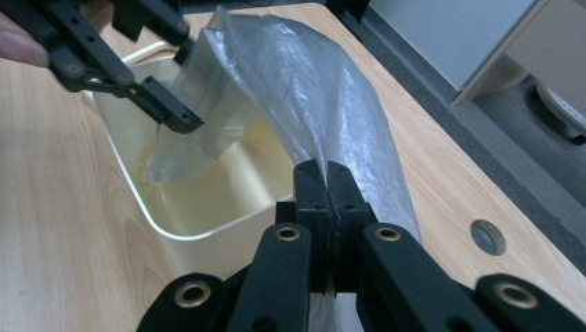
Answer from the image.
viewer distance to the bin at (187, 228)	316 millimeters.
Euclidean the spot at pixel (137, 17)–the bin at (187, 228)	205 millimeters.
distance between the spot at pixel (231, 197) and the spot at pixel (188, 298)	296 millimeters.
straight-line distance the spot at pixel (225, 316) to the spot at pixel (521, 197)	1557 millimeters.
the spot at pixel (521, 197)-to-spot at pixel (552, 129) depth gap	316 millimeters.
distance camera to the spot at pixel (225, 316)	55 millimeters.
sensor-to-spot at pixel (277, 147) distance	367 millimeters.
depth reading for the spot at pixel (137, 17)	190 millimeters.
